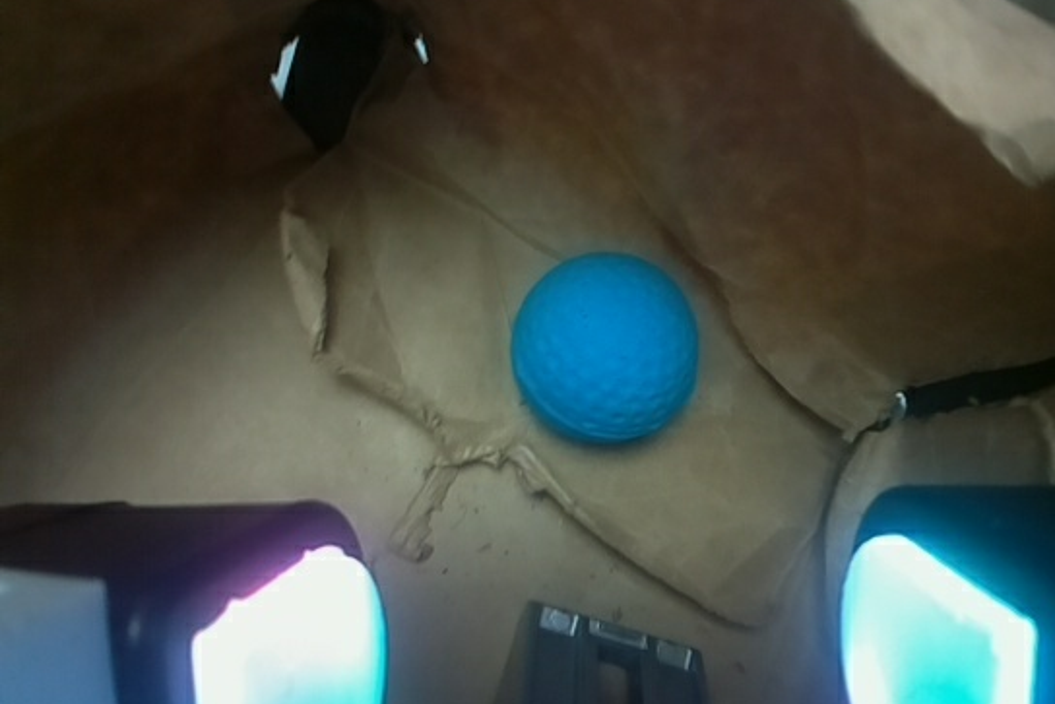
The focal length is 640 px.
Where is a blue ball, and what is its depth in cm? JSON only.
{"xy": [606, 344], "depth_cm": 13.4}
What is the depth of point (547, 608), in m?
0.137
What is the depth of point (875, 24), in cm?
6.4
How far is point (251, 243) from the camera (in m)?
0.156
